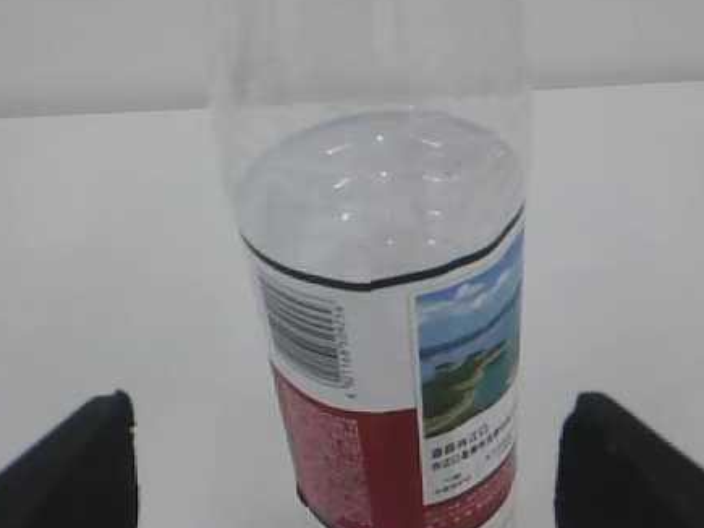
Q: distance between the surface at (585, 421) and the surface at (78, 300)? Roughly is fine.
That's roughly 283 mm.
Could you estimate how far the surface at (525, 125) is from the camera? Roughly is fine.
Approximately 425 mm.
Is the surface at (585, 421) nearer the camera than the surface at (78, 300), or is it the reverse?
The surface at (585, 421) sits closer.
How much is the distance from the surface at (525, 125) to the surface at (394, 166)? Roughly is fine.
~300 mm
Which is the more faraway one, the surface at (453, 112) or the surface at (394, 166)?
My answer is the surface at (453, 112).
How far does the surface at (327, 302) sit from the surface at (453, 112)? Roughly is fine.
Approximately 317 mm.
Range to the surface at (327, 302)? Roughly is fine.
The surface at (327, 302) sits about 153 mm away.
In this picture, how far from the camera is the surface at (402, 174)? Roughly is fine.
Somewhere near 143 mm.
